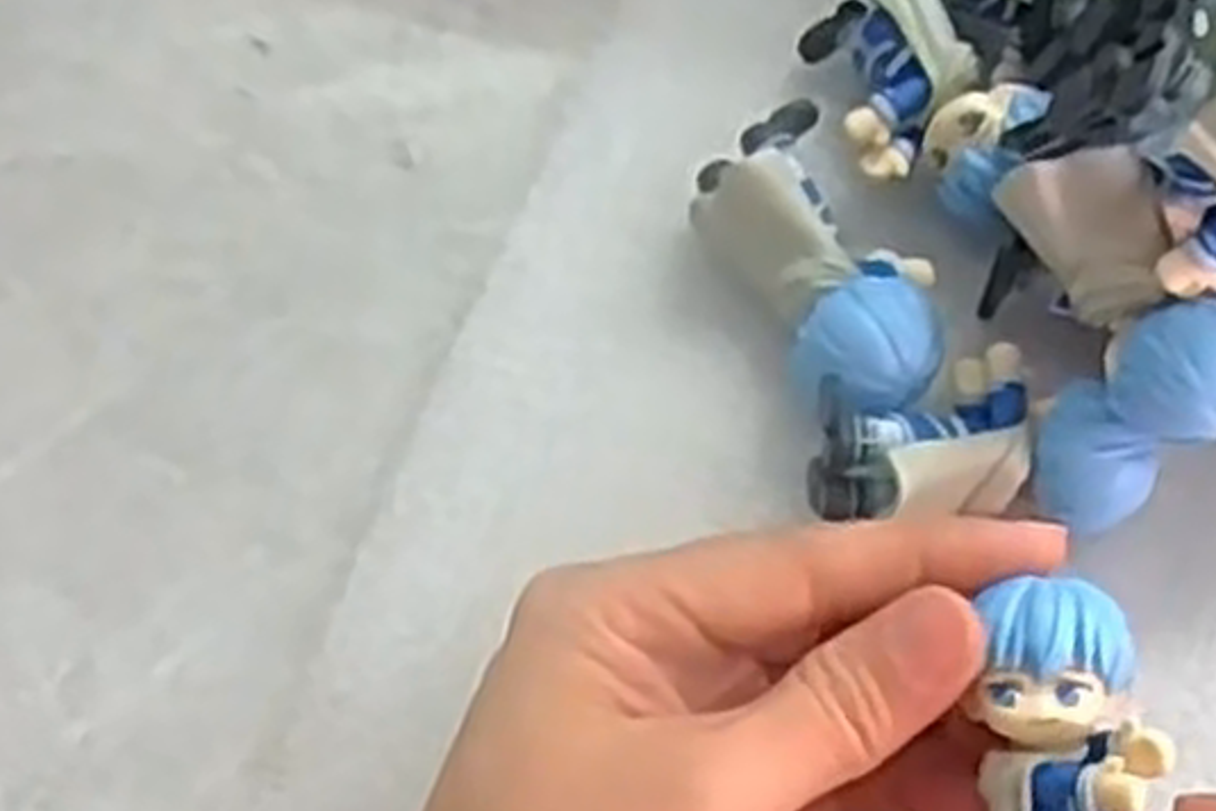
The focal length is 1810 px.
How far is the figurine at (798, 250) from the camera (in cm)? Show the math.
Edges: (739, 139), (919, 405)
Actual span ≈ 6.2 cm
Span in pixels = √((919 - 739)² + (405 - 139)²) = 321 px
Distance from the camera = focal length · actual span / span in pixels = 1810 · 6.2 / 321 = 35.0 cm
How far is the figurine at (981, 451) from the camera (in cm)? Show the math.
Edges: (820, 438), (1160, 455)
Actual span ≈ 6.3 cm
Span in pixels = √((1160 - 820)² + (455 - 438)²) = 340 px
Distance from the camera = focal length · actual span / span in pixels = 1810 · 6.3 / 340 = 33.5 cm
